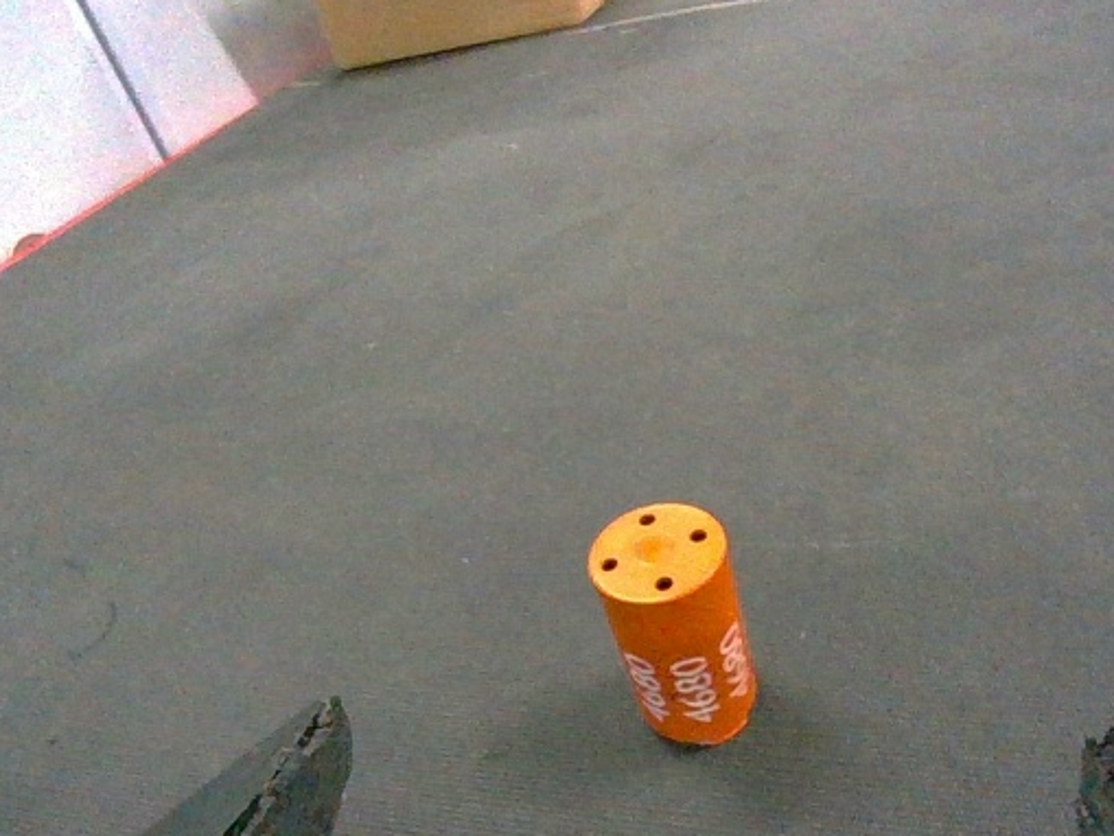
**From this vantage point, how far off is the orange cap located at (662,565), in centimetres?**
27.5 centimetres

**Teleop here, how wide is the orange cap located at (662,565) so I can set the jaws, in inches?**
1.6 inches

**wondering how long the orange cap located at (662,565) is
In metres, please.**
0.087 metres

